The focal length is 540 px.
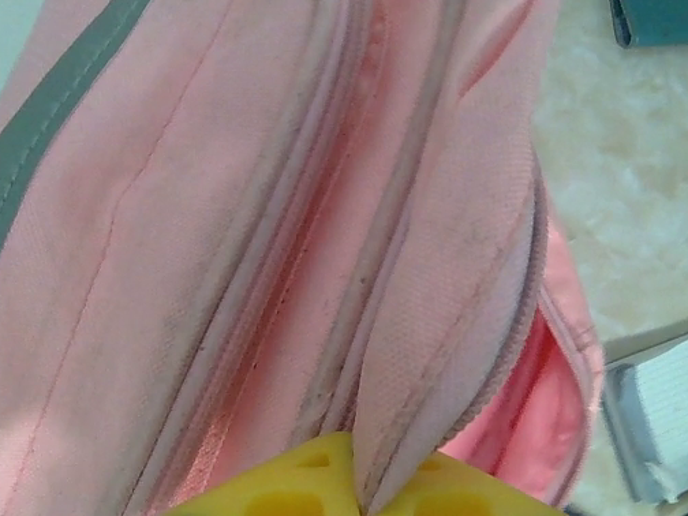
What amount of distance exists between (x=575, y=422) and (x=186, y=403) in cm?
21.0

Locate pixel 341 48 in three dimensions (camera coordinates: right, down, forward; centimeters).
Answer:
(0.0, -4.0, 10.2)

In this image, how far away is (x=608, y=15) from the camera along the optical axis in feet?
1.253

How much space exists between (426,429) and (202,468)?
50 mm

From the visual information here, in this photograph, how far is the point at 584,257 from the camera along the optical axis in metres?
0.358

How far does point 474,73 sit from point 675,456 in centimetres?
35.2

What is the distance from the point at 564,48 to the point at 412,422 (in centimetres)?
37.8

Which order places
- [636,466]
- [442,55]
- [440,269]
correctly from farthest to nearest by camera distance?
[636,466] → [442,55] → [440,269]

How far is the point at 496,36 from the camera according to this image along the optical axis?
9.2cm

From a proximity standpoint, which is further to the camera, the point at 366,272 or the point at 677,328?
the point at 677,328

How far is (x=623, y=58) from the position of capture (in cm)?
38.0

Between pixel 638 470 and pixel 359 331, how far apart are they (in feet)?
1.144

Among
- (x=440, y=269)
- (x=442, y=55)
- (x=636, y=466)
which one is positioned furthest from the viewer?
(x=636, y=466)

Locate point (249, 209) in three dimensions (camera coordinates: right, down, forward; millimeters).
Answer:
(-17, -9, 96)

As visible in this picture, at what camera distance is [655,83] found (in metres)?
0.381

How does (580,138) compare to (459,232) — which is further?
(580,138)

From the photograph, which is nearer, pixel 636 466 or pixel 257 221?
pixel 257 221

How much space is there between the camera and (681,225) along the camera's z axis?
1.216 ft

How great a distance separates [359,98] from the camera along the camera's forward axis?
104 millimetres

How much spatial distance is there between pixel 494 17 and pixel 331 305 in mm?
57

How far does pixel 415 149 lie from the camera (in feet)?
0.305

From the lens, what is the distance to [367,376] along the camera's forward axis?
2.96 inches

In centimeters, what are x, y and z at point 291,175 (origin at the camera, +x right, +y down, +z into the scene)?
(-0.9, -1.5, 9.7)
